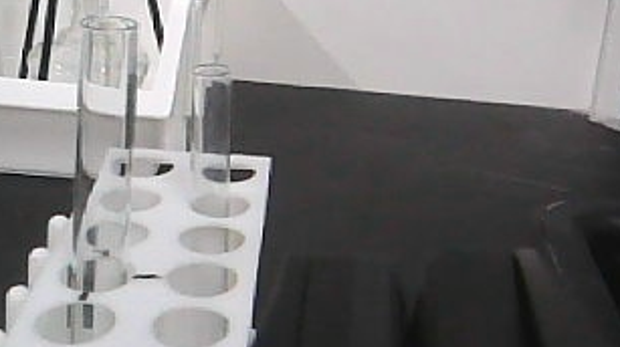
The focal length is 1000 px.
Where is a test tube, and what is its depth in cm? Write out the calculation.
Position in the image: (108, 61)
Opposite edges: (98, 292), (110, 18)
Span in pixels = √((110 − 98)² + (292 − 18)²) = 274 px
Real span ≈ 8.8 cm
Distance from the camera = focal length × real span ÷ span in pixels = 1000 × 8.8 ÷ 274 = 32.1 cm
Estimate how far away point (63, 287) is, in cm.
31.9
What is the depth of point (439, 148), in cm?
73.2
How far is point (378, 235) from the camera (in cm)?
59.1
